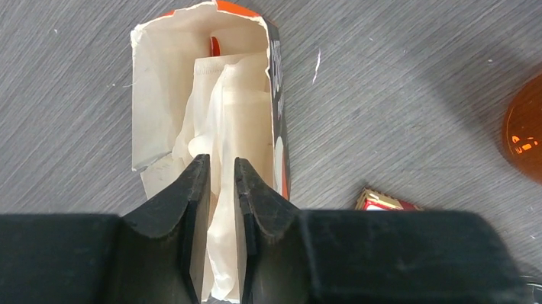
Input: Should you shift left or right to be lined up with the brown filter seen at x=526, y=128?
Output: right
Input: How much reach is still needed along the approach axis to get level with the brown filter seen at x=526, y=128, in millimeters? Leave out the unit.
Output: 55
